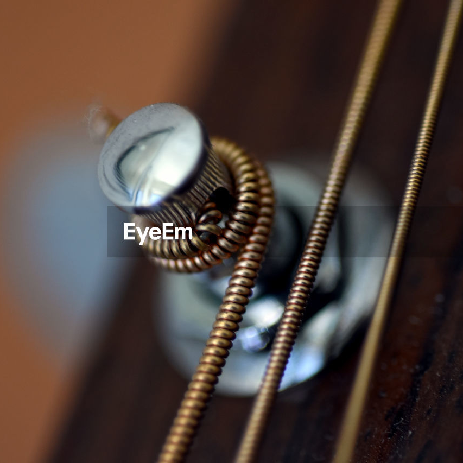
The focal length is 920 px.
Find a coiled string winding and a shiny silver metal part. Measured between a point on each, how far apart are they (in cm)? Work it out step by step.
Coiled string winding: at (241, 282), depth: about 5.7 cm
Shiny silver metal part: at (161, 165), depth: about 5.4 cm
Gap across the image: about 0.9 cm
Depth gap = 5.7 - 5.4 = 0.3 cm
Total distance = sqrt(gap across the image^2 + depth gap^2) = sqrt(0.9^2 + 0.3^2) = 0.9 cm
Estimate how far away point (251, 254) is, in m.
0.058
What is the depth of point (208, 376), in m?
0.055
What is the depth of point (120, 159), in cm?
5.5
